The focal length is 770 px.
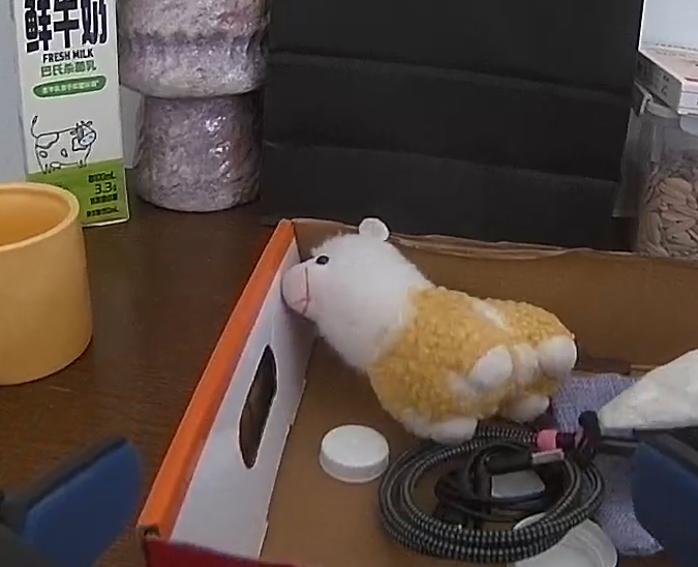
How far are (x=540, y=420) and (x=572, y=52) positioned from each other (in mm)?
259

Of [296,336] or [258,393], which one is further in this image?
[296,336]

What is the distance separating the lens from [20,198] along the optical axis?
1.322 feet

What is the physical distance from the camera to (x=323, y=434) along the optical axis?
0.346 m

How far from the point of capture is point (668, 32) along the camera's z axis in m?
0.559

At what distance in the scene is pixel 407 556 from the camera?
0.281 meters

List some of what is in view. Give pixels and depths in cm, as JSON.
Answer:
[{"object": "open cardboard box", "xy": [226, 390], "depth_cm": 26.8}]

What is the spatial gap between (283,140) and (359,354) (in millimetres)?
257

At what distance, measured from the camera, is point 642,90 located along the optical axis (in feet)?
1.640

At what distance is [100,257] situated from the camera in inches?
19.92

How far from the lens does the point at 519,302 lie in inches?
14.12

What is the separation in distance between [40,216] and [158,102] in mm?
182

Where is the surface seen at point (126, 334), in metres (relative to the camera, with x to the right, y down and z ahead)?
(-0.125, 0.029, 0.422)

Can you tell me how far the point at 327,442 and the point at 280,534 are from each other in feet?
0.172

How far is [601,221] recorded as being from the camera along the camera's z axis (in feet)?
1.709

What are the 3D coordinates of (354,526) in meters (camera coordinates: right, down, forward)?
(0.001, 0.096, 0.296)

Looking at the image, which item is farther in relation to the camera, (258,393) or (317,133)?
(317,133)

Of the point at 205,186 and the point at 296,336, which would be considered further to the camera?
the point at 205,186
